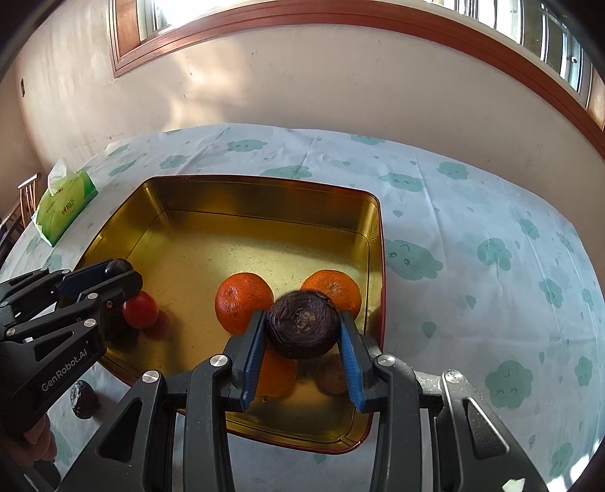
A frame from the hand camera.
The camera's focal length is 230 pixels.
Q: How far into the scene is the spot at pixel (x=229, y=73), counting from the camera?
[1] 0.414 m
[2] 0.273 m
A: 1
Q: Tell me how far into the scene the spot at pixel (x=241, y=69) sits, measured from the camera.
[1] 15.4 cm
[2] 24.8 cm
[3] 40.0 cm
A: 3
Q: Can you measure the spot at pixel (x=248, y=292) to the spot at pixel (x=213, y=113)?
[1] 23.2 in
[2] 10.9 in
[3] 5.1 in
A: 1
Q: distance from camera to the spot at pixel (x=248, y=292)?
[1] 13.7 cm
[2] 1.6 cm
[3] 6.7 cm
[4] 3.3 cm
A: 1
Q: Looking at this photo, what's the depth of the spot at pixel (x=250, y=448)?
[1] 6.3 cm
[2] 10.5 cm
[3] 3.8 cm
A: 2
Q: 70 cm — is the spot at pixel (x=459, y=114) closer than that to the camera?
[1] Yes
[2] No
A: 1
